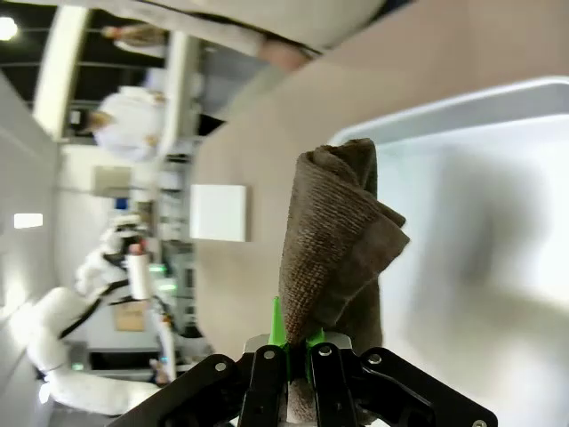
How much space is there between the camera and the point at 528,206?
174 millimetres

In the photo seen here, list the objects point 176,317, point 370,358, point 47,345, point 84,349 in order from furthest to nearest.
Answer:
point 84,349
point 176,317
point 47,345
point 370,358

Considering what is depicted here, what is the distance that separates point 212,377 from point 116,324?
136.14 inches

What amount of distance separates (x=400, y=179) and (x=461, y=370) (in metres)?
0.175

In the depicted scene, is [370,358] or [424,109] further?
[424,109]

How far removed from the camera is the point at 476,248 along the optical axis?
0.212 meters

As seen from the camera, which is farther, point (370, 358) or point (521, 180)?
point (521, 180)

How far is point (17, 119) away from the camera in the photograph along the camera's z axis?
2835mm

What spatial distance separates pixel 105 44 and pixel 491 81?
6026mm

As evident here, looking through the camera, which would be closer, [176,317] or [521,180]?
[521,180]

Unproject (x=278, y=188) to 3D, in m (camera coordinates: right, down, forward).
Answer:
(-0.009, -0.050, 0.500)

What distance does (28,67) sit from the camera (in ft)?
11.930

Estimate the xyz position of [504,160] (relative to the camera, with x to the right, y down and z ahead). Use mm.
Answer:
(156, -42, 190)

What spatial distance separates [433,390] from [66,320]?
38.42 inches

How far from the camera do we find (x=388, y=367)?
0.287ft

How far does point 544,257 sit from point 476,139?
10.2cm

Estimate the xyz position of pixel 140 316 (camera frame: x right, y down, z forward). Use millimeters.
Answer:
(-1474, 975, 2993)

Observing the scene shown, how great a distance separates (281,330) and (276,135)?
0.434 metres

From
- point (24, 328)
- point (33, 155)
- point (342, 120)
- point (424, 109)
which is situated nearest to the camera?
point (424, 109)

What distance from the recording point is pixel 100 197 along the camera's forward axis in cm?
494.5

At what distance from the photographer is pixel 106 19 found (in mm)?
4200

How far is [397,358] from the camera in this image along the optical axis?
0.091 m

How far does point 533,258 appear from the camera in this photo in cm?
16.9
